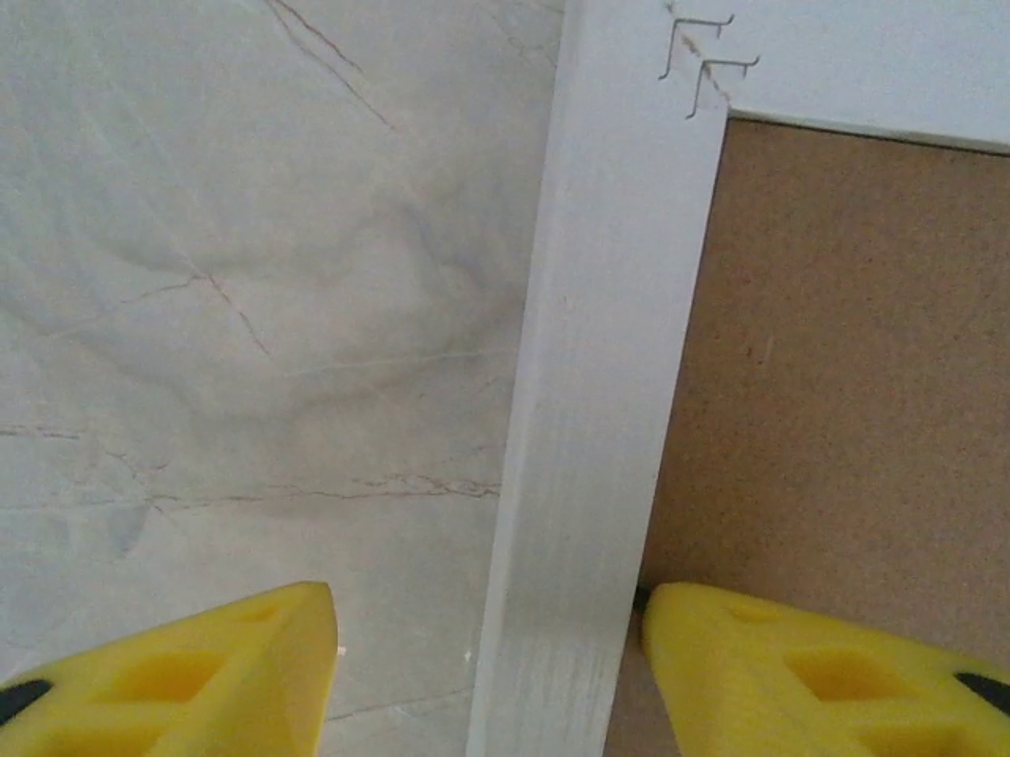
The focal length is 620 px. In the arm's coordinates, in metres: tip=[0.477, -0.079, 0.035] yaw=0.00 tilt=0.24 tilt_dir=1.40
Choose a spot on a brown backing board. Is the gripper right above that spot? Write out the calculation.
Brown backing board: at (837, 472)
Going straight down, the gripper lands at: (501, 614)
Error right in the image ≈ 0.049 m
Error up in the image ≈ 0.022 m
Image right, in the arm's axes = (cos(yaw), sin(yaw)) = (cos(0.00), sin(0.00)) = (1.000, 0.000)
Image up, in the arm's axes = (-sin(yaw), cos(yaw)) = (0.000, 1.000)
Move = error right × image right + error up × image up = 0.049 × (1.000, 0.000) + 0.022 × (0.000, 1.000) = (0.049, 0.022) m
Target = tip + move = (0.477, -0.079) + (0.049, 0.022) = (0.526, -0.057) m
Distance to move = √(0.049² + 0.022²) = 0.054 m
Lined up (within 0.02 m)? 0.054 ≥ 0.02, so no
